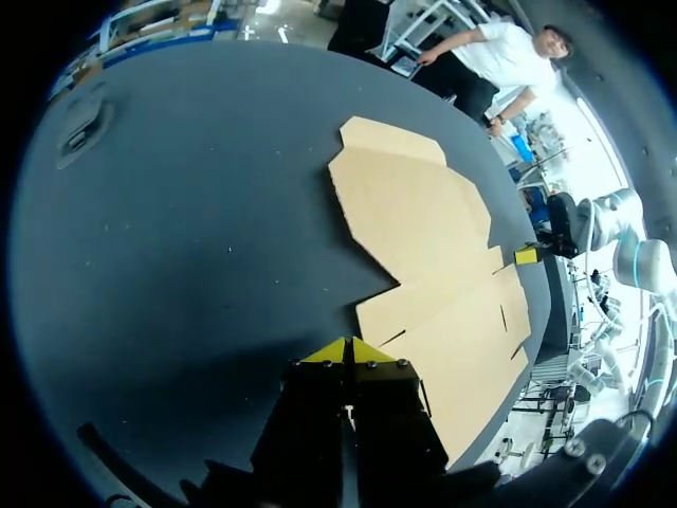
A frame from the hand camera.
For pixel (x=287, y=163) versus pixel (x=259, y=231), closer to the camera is pixel (x=259, y=231).
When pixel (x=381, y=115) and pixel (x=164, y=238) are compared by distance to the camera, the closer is pixel (x=164, y=238).
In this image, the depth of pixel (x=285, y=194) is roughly 15.5 centimeters.
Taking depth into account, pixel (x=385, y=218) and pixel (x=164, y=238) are 17.6 centimeters apart.
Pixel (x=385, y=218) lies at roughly 19.5 centimeters from the camera.
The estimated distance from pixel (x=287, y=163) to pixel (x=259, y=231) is 6.5 centimeters.
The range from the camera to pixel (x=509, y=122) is 113.3 centimeters.
